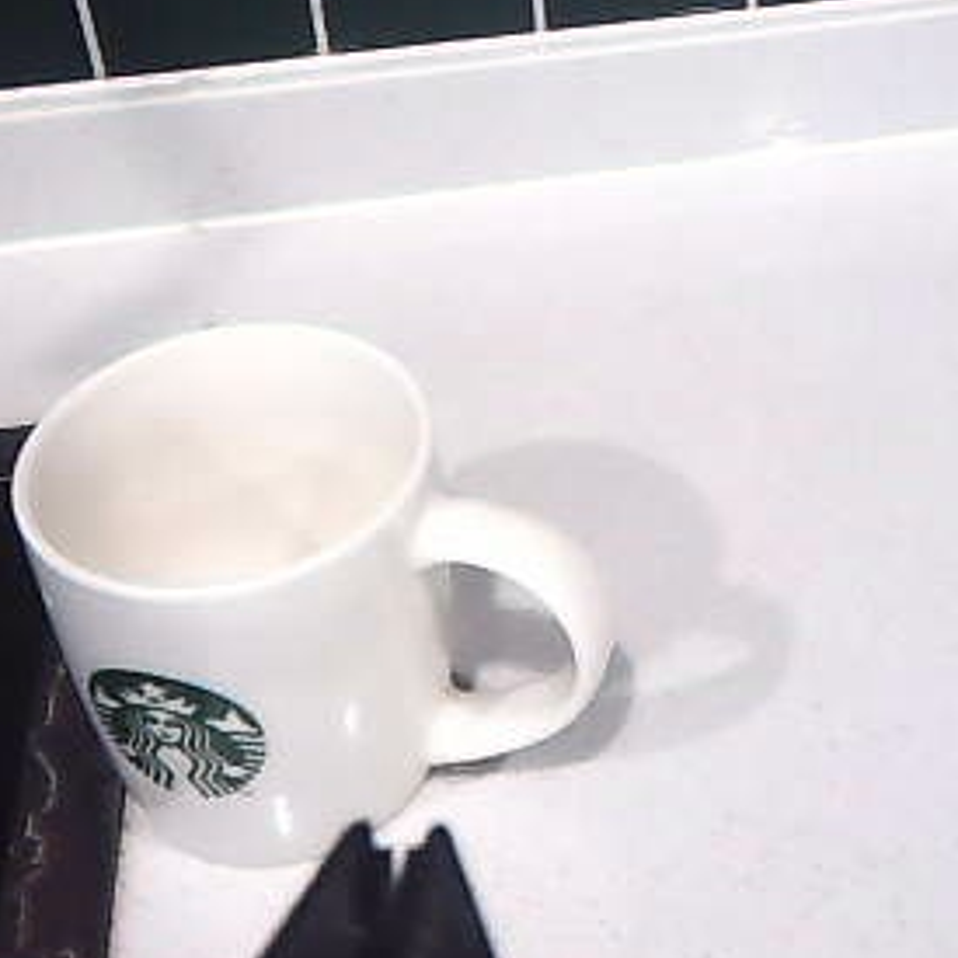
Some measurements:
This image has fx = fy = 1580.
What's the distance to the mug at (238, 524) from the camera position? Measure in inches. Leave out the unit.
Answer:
14.8
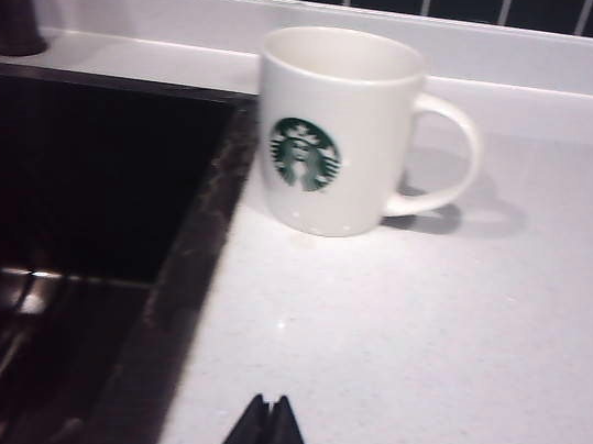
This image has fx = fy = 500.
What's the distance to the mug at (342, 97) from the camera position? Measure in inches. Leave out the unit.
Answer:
8.9
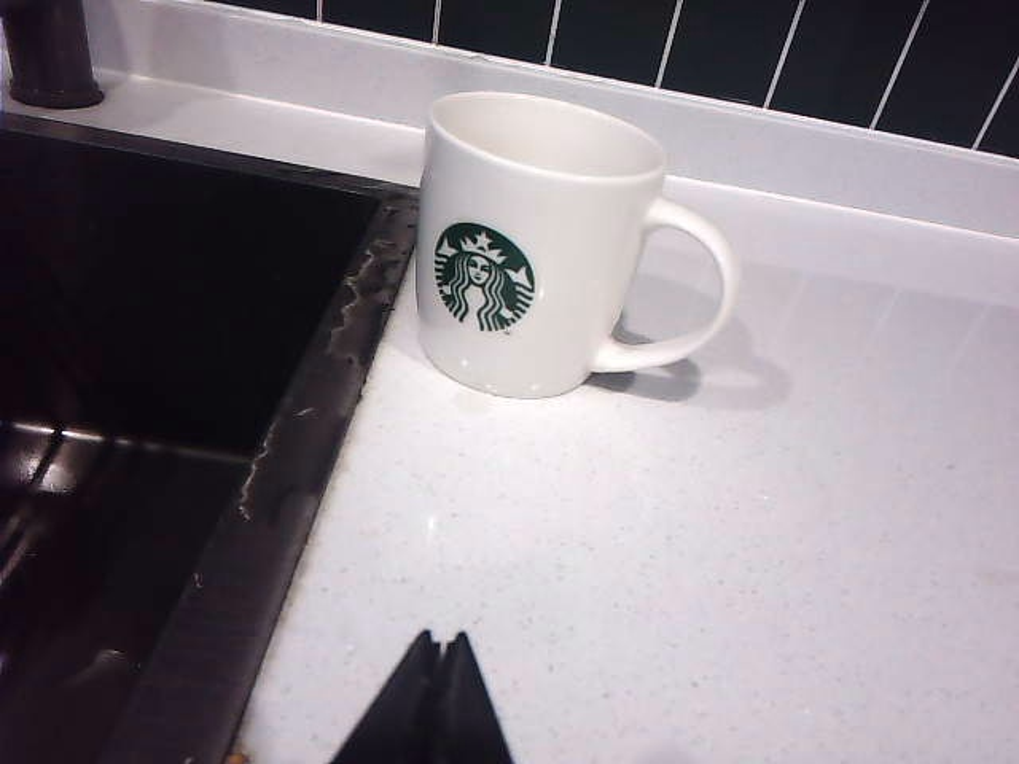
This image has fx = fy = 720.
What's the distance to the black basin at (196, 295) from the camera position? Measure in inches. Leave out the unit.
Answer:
17.1
